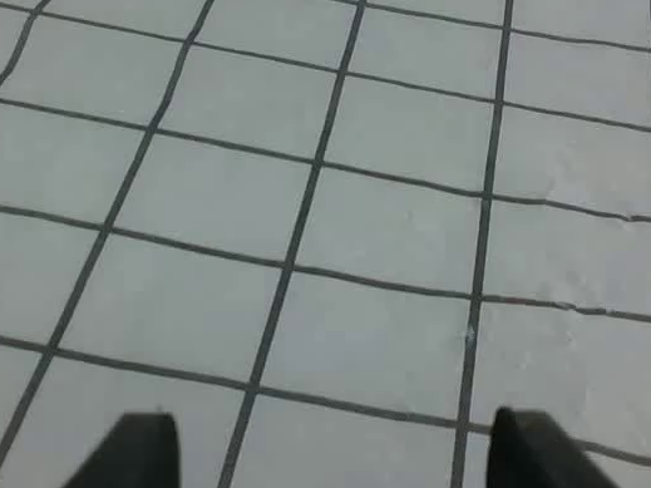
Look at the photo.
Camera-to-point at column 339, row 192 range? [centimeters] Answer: About 30.0 cm.
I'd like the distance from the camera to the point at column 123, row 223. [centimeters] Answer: About 28.3 cm.
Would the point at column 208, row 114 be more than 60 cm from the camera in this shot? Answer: No.
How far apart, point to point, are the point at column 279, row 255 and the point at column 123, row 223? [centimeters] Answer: About 4.0 cm.
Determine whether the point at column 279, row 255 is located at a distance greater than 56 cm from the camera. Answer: No.
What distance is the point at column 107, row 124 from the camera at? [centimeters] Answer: About 30.7 cm.
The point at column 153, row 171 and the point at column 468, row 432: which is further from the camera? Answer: The point at column 153, row 171.
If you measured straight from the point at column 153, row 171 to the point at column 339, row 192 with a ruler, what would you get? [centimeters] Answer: About 5.0 cm.
